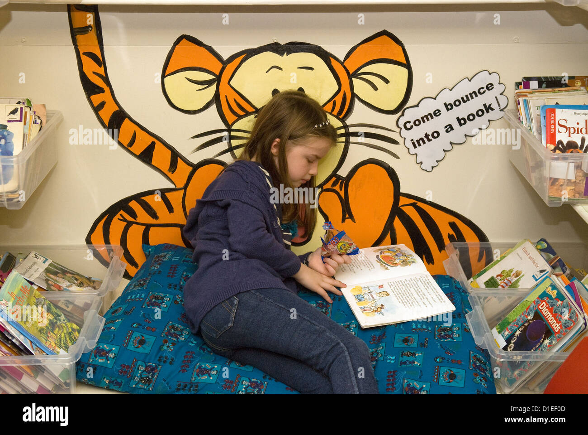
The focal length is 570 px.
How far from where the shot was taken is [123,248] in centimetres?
188

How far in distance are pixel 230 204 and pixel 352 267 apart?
462mm

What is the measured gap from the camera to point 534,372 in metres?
1.38

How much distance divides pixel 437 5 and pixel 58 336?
4.48 feet

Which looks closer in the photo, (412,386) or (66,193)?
(412,386)

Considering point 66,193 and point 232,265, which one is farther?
point 66,193

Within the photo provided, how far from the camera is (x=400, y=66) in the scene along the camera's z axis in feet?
5.57

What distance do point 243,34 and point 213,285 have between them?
749 millimetres

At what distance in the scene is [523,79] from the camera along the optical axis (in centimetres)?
169

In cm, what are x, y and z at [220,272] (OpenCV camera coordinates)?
(-19, 14, 143)

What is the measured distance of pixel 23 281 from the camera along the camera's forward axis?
1437 millimetres

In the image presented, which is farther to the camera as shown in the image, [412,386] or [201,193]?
[201,193]

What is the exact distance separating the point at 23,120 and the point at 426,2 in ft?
3.75

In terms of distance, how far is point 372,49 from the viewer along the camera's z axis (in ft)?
5.51

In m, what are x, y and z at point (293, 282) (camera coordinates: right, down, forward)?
(0.00, 0.19, 1.62)

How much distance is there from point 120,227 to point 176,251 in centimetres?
23

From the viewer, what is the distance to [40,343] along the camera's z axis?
133 centimetres

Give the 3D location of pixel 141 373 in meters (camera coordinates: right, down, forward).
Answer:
(-0.37, 0.38, 1.37)

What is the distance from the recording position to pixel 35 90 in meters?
1.72

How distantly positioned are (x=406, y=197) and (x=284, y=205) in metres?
0.40

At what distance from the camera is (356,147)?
69.7 inches
